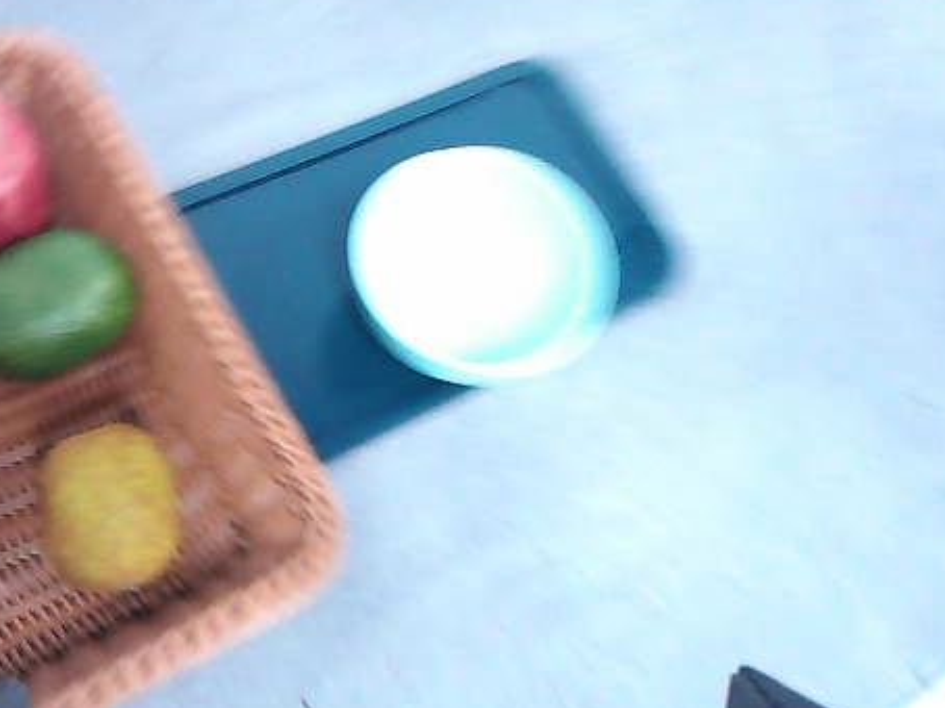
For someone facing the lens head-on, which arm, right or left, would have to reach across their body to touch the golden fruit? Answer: Left.
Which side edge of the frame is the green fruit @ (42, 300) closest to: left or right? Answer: Left.
